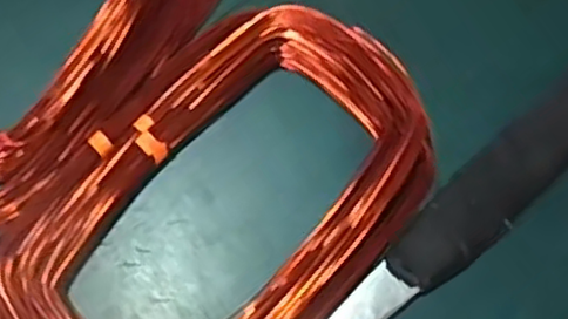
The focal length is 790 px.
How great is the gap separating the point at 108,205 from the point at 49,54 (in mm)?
76

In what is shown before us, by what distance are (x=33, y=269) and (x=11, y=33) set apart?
4.30 inches

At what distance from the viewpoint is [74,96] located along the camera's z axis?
0.318 m

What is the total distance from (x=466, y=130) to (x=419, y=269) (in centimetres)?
6.0

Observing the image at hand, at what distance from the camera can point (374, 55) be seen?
1.038 ft

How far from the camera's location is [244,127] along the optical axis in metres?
0.535

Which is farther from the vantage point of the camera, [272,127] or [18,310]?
[272,127]

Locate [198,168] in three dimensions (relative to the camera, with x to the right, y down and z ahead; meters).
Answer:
(-0.058, 0.006, 0.539)

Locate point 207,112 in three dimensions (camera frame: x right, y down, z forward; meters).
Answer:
(-0.031, -0.019, 0.321)

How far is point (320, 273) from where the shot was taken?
31.1 cm

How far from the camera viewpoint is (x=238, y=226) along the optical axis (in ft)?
1.782

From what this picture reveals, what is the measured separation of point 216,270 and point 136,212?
67 millimetres

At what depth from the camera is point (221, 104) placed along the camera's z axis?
1.054 ft

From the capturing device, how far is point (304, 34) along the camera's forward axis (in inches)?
12.47

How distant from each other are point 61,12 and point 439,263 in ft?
0.631

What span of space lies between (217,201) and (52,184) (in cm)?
23.8

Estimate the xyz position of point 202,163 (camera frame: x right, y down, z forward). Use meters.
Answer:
(-0.055, 0.003, 0.540)

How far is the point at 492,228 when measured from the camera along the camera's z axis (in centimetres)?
30.8

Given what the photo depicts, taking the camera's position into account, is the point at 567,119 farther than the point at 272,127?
No

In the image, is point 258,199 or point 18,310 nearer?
point 18,310

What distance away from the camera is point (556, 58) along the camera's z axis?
323 mm
